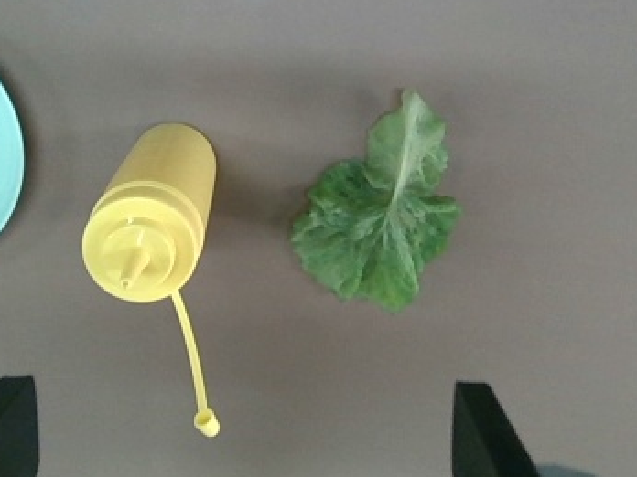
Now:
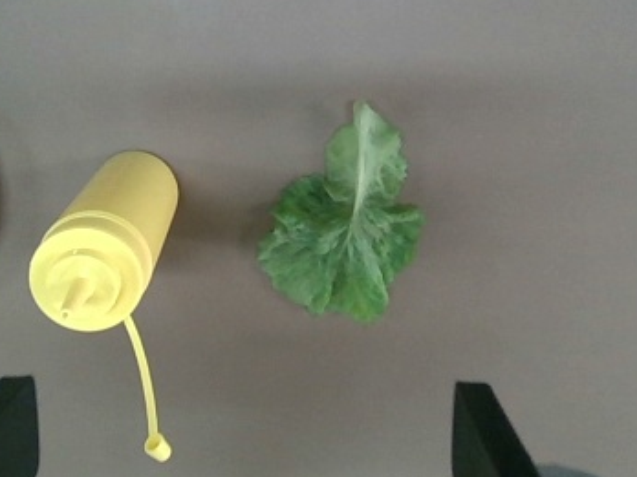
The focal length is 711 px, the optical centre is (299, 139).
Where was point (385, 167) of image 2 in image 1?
[427, 157]
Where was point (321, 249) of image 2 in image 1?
[355, 235]
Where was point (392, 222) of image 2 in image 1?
[429, 212]
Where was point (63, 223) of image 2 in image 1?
[118, 191]
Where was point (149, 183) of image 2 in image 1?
[194, 157]
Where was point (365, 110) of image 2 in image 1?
[414, 99]
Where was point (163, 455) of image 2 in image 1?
[212, 431]
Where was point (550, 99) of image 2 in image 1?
[594, 101]
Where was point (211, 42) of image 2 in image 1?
[262, 19]
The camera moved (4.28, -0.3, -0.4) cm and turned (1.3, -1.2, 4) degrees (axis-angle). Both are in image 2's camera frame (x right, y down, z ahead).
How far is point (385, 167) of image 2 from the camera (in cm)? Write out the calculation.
In image 1: (427, 157)
Lens distortion: small
Without the rotation = (427, 157) rotated by (-1.3, 1.2, -4) degrees = (444, 164)
Parallax in x = 444 - 385 = 59 px
Pixels from centre = 444 - 299 = 145 px
Depth = (focal length × move right - pixels from centre × move ahead) / parallax = (711 × 4.28 - 145 × (-0.4)) / 59 = (3043.08 - (-58)) / 59 = 3101.08 / 59 = 52.6 cm
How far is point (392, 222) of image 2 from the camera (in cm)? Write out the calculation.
In image 1: (429, 212)
Lens distortion: small
Without the rotation = (429, 212) rotated by (-1.3, 1.2, -4) degrees = (450, 219)
Parallax in x = 450 - 392 = 58 px
Pixels from centre = 450 - 299 = 151 px
Depth = (focal length × move right - pixels from centre × move ahead) / parallax = (711 × 4.28 - 151 × (-0.4)) / 58 = (3043.08 - (-60.4)) / 58 = 3103.48 / 58 = 53.5 cm
